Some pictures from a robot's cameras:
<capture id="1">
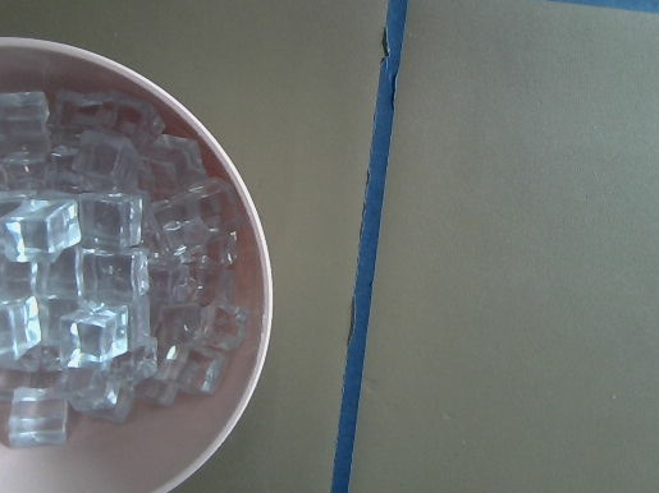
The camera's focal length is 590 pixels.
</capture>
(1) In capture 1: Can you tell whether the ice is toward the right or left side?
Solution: Left.
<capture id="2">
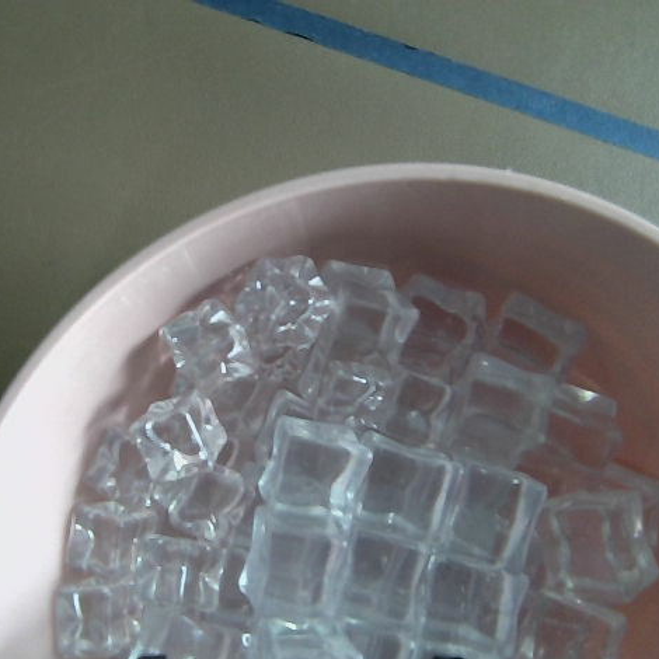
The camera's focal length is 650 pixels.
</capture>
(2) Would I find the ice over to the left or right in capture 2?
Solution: Right.
